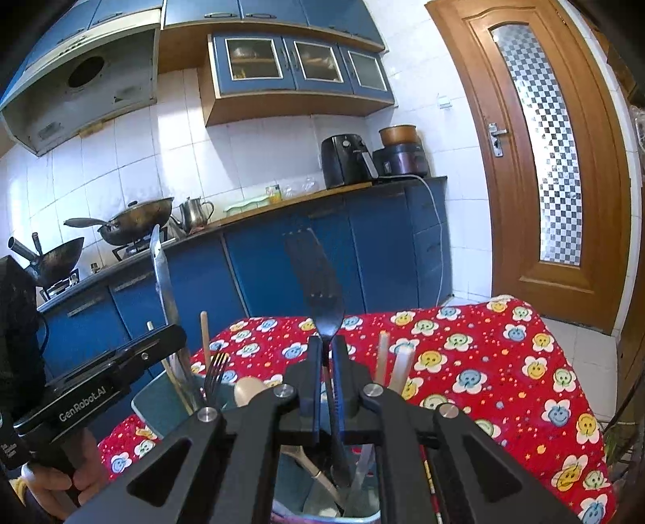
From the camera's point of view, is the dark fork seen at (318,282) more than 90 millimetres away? yes
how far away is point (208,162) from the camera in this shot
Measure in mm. 1028 millimetres.
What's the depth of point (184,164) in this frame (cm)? 96.6 centimetres, roughly.
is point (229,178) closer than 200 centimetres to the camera yes
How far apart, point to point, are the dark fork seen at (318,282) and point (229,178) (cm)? My estimate is 118.6 centimetres.
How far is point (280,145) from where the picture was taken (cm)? Close to 121.4 centimetres.
